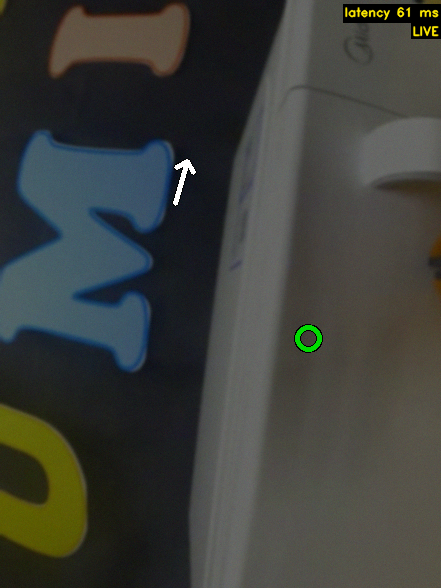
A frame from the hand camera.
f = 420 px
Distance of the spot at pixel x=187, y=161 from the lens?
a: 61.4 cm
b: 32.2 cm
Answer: a: 61.4 cm
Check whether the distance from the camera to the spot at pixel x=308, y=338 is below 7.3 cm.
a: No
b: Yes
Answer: a: No
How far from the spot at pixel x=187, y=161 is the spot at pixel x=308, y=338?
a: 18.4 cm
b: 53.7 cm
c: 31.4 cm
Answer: b: 53.7 cm
